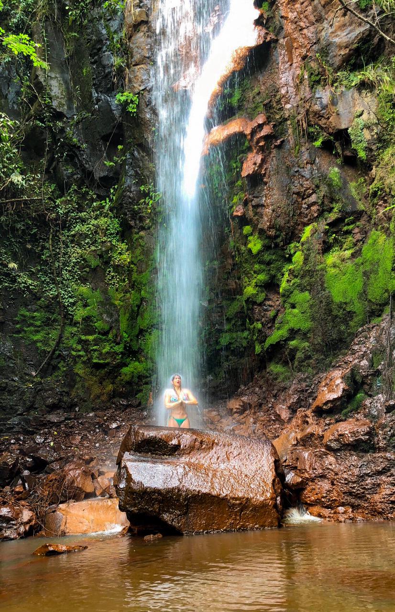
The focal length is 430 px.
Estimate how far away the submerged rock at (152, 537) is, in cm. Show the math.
Opposite edges: (143, 539), (162, 535)
Actual span ≈ 21.2 cm
Span in pixels = √((162 − 143)² + (539 − 535)²) = 19 px
Distance = focal length × actual span / span in pixels = 430 × 21.2 / 19 = 479.8 cm
